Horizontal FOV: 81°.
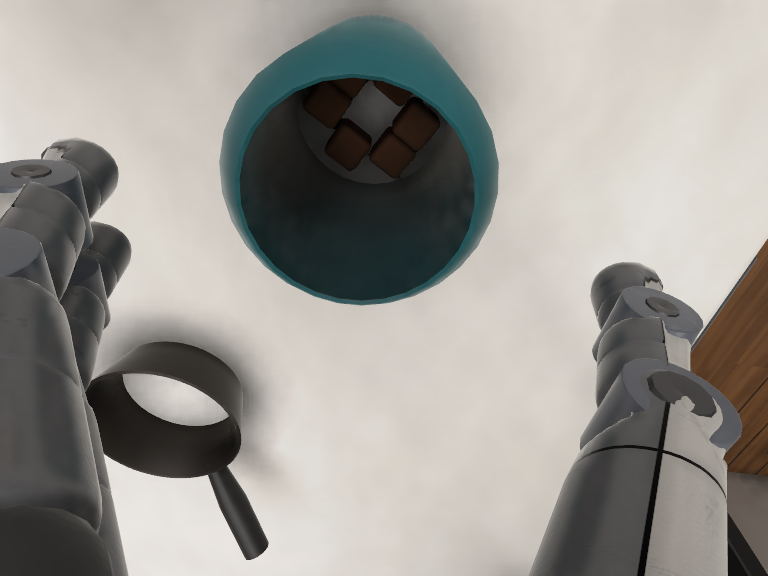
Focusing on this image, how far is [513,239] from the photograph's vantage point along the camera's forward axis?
0.956ft

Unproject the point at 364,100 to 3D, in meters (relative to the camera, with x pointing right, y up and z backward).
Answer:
(-0.011, 0.102, -0.247)

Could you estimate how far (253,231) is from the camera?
162 mm

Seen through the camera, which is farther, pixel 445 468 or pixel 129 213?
pixel 445 468

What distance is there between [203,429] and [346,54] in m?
0.362

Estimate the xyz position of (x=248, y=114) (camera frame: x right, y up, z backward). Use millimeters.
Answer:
(-38, 49, -127)

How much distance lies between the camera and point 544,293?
1.030ft

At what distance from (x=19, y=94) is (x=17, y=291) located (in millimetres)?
261

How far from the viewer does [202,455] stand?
37.7cm

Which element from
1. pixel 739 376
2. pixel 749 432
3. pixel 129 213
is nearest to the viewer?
pixel 129 213

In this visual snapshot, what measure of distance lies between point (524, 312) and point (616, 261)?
2.69 inches

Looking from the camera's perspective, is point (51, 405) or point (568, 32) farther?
point (568, 32)

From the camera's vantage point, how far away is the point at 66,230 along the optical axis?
0.085 metres

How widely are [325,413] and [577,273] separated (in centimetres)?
22.9

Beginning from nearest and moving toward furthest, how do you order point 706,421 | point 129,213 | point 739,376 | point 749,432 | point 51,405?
point 51,405
point 706,421
point 129,213
point 739,376
point 749,432

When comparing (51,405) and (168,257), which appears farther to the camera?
(168,257)

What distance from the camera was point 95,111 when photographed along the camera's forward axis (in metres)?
0.252

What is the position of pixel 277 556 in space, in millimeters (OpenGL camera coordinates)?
(-122, -309, -520)

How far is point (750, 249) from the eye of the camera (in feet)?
0.960

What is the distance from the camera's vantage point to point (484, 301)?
319mm

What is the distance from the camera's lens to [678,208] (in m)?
0.278

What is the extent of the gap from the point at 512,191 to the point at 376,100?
0.097 m

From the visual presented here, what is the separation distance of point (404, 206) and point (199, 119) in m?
0.127
